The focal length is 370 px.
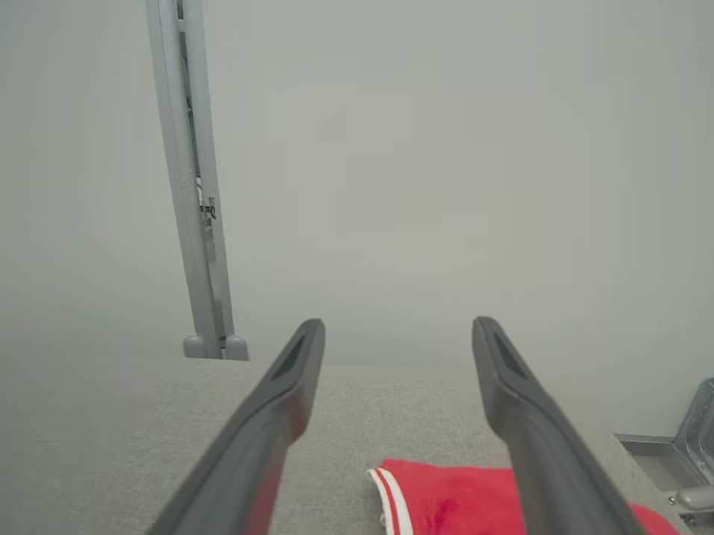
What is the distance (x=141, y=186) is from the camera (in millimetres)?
639

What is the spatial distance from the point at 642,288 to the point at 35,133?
3.408 ft

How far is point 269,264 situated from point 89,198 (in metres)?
0.308

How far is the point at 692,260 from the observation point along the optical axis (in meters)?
0.567

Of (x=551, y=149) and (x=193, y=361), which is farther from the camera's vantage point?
(x=551, y=149)

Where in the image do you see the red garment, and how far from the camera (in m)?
(453, 505), 0.212 m

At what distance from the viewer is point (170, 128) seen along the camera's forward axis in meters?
0.610

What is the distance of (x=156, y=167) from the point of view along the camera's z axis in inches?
24.70

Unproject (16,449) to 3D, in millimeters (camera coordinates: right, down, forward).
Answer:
(-259, 139, 282)

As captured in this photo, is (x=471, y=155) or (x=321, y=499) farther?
(x=471, y=155)

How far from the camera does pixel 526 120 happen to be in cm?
54.6

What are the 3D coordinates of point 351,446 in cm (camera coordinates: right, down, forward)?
(-0.5, 14.9, 29.7)

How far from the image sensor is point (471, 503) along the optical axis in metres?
0.214

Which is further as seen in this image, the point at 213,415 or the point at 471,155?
the point at 471,155

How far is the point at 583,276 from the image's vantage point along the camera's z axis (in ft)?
1.973

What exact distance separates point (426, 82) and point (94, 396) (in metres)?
0.560

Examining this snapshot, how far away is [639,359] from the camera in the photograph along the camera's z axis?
63.3 centimetres

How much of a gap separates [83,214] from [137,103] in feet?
0.701
